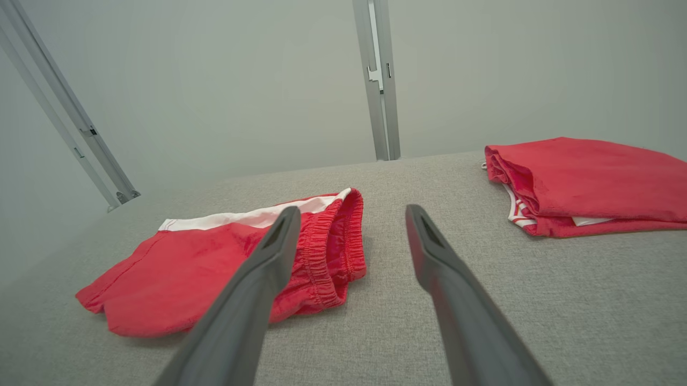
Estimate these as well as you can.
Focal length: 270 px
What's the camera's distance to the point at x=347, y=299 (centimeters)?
24.2 cm
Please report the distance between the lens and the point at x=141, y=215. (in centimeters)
49.1 cm
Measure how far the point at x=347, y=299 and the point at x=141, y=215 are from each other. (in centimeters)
45.9 cm
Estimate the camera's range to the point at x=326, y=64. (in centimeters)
68.5 cm
